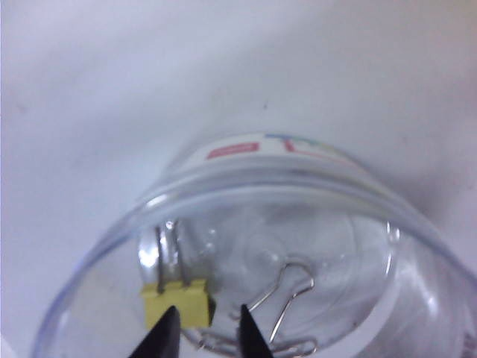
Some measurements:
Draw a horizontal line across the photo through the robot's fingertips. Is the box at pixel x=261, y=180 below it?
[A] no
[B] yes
A
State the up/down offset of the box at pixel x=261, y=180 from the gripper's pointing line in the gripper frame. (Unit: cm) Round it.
2 cm up
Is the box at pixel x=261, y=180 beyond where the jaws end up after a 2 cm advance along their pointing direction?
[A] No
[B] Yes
B
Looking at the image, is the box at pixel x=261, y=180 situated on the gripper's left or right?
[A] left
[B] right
B
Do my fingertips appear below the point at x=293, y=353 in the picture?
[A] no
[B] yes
A
